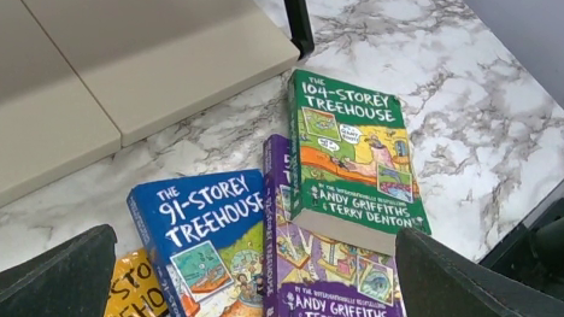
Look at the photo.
> To tap the green book at (353, 185) on the edge nearest to the gripper, which edge should the gripper aim for, left or right as seen by the camera?
A: left
B: right
A
> Suppose the photo is turned upside down. Does the green book at (353, 185) end up nearer the top than the purple book at (333, 293)?
A: yes
B: no
B
> If the purple book at (333, 293) were removed, would the number of items to the left of the gripper, from the camera's view, go down?
A: no
B: yes
A
